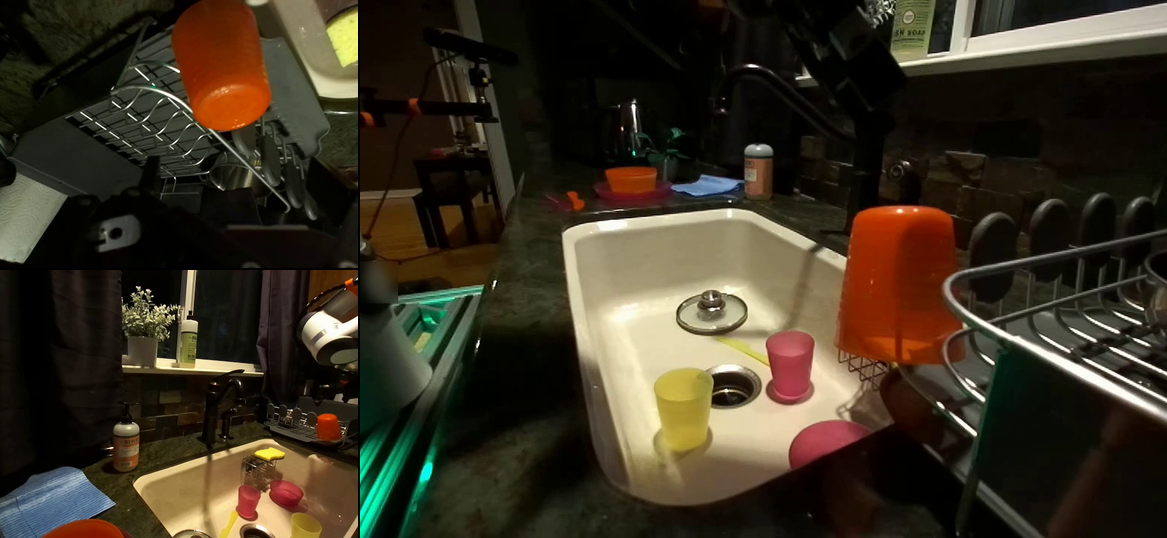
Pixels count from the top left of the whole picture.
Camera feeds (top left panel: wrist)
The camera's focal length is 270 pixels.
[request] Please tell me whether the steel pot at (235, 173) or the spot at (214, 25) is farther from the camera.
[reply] the steel pot at (235, 173)
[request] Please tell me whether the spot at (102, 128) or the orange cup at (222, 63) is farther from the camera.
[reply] the spot at (102, 128)
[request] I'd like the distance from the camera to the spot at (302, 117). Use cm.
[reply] 35.3 centimetres
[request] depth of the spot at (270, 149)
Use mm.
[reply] 287 millimetres
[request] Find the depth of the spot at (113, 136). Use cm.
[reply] 49.2 centimetres
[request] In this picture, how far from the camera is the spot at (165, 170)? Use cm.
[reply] 56.1 centimetres
